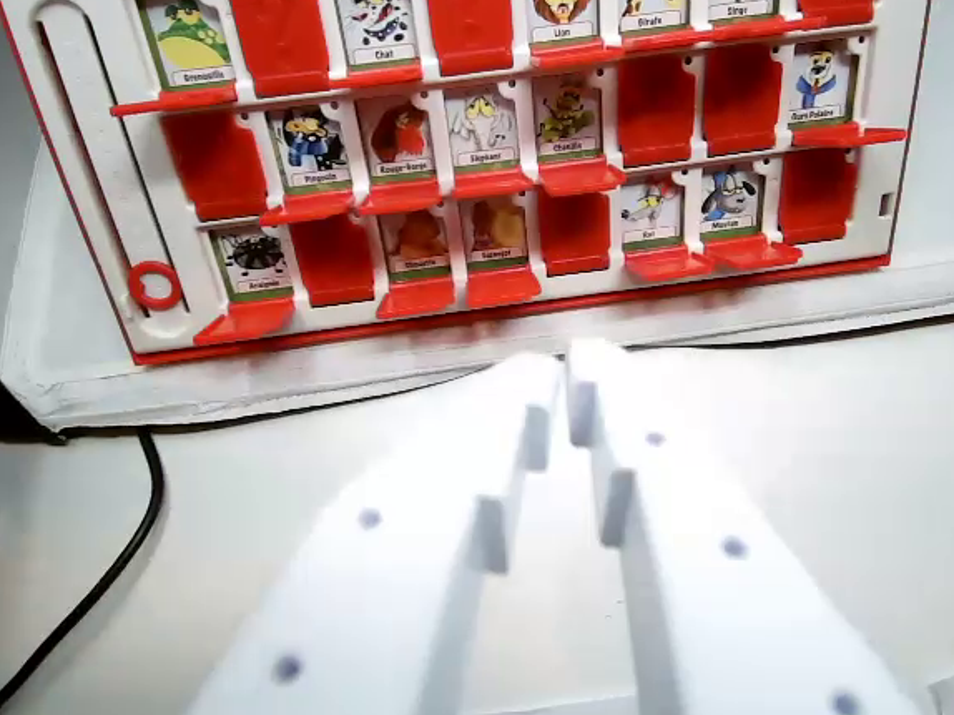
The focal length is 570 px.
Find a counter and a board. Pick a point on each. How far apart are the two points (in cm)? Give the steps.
Counter: at (898, 423), depth ≈ 23.9 cm
Board: at (92, 138), depth ≈ 20.2 cm
Offset across the image ≈ 32.6 cm
Depth offset = 23.9 − 20.2 = 3.7 cm
Straight-line distance = √(offset across the image² + depth offset²) = √(32.6² + 3.7²) = 32.8 cm
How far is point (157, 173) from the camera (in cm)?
20.7
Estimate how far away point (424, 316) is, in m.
0.243
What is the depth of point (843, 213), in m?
0.234
